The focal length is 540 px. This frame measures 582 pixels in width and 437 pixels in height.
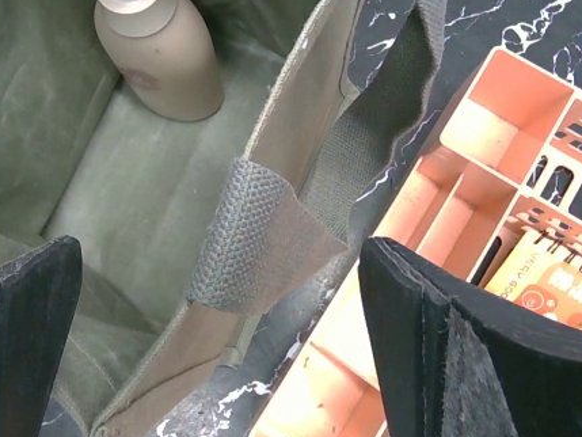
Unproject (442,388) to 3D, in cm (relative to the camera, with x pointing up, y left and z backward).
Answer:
(-3.0, -2.6, -9.7)

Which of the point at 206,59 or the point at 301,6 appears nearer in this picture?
the point at 301,6

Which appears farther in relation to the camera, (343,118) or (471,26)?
(471,26)

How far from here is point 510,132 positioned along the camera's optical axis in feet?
1.488

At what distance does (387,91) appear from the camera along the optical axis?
0.802 ft

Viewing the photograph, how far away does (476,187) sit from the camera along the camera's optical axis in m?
0.398

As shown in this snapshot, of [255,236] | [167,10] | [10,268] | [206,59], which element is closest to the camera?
[10,268]

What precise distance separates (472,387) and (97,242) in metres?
0.398

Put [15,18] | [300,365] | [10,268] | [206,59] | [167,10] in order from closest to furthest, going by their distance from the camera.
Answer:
[10,268] → [15,18] → [167,10] → [206,59] → [300,365]

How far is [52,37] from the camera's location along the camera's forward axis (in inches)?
12.54

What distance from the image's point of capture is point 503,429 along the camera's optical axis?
77 millimetres

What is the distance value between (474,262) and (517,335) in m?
0.296

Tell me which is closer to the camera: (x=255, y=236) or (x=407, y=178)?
(x=255, y=236)

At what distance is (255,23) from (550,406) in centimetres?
40.4

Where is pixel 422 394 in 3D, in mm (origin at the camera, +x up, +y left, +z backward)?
(-34, -25, -107)

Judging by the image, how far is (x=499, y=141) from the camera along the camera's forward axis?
0.452m

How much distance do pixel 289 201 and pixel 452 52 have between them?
371 mm

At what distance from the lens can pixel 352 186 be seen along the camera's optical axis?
312 mm

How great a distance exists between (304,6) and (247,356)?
26.8 centimetres

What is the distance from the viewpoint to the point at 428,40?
0.607 feet

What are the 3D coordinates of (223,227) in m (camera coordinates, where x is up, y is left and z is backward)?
(-0.002, 0.017, -0.136)

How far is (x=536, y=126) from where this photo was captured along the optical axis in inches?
16.06

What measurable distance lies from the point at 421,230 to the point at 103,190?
0.857 feet
